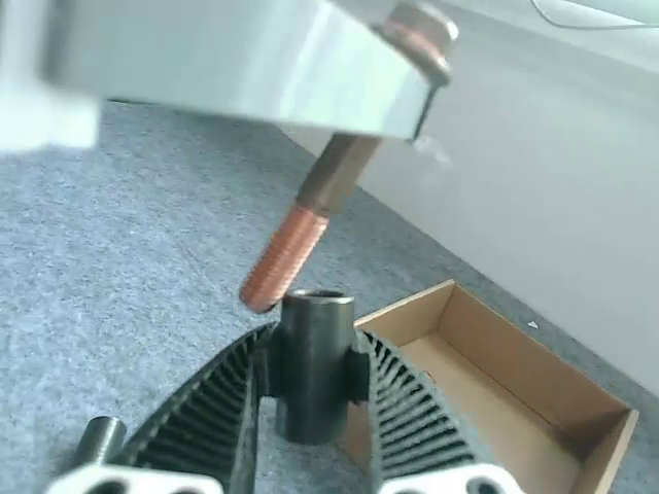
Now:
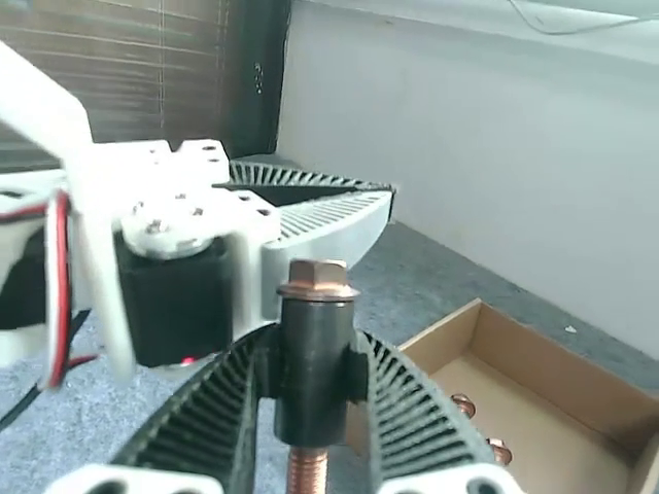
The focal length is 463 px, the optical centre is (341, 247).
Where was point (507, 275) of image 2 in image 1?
[476, 264]
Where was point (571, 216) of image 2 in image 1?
[550, 213]
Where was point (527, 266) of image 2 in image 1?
[498, 257]
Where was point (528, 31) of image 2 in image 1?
[540, 16]
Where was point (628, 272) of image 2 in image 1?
[597, 275]
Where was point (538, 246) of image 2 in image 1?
[512, 239]
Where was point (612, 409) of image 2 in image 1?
[570, 404]
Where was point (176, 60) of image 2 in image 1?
out of view
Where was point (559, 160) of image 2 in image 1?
[548, 154]
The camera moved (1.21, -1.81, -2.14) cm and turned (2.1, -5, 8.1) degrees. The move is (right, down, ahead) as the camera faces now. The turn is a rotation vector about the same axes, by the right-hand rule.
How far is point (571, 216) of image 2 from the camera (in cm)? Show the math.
In image 1: (550, 213)
Lens distortion: small
Without the rotation = (550, 213) rotated by (-2.1, 5, -8.1) degrees = (594, 196)
Disparity in x = 594 - 571 = 23 px
Pixels from centre = 594 - 341 = 253 px
Depth = (focal length · move right - pixels from centre · move ahead) / disparity = (463 · 1.21 - 253 · (-2.14)) / 23 = (560.23 - (-541.42)) / 23 = 1101.65 / 23 = 47.9 cm
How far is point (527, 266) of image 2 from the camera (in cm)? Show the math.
In image 1: (498, 257)
Lens distortion: small
Without the rotation = (498, 257) rotated by (-2.1, 5, -8.1) degrees = (546, 249)
Disparity in x = 546 - 527 = 19 px
Pixels from centre = 546 - 341 = 205 px
Depth = (focal length · move right - pixels from centre · move ahead) / disparity = (463 · 1.21 - 205 · (-2.14)) / 19 = (560.23 - (-438.7)) / 19 = 998.93 / 19 = 52.6 cm
